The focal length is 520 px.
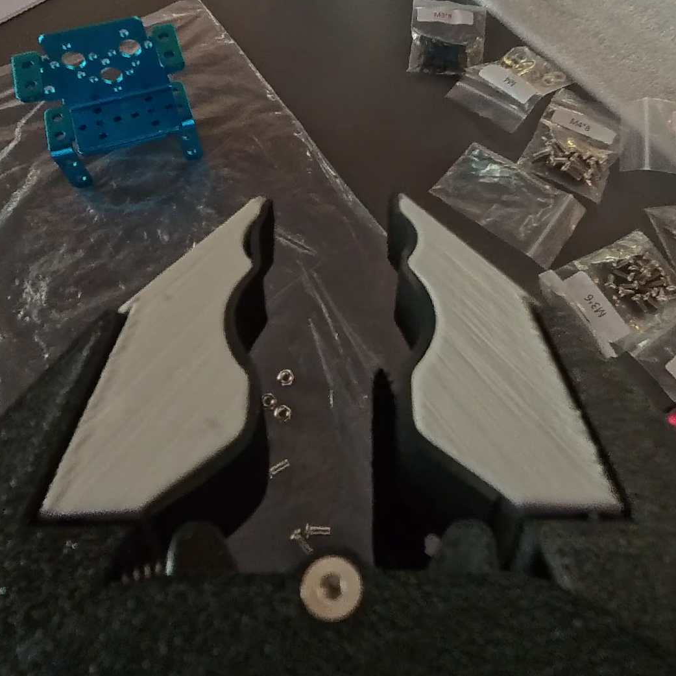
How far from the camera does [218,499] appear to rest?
0.244 feet

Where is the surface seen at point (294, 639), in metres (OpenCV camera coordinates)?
(-0.004, 0.027, 0.053)

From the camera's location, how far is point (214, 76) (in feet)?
0.80

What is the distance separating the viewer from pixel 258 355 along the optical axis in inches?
7.99

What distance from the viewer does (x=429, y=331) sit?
94 mm

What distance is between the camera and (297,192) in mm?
226

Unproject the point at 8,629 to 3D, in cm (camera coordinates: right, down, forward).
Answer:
(-3.3, 2.8, 5.7)

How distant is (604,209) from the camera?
22.9cm

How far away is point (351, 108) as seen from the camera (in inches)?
9.55

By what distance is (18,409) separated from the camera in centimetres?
7.8

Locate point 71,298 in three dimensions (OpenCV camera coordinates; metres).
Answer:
(-0.105, -0.018, 0.207)

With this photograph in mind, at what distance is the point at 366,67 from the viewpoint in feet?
0.82
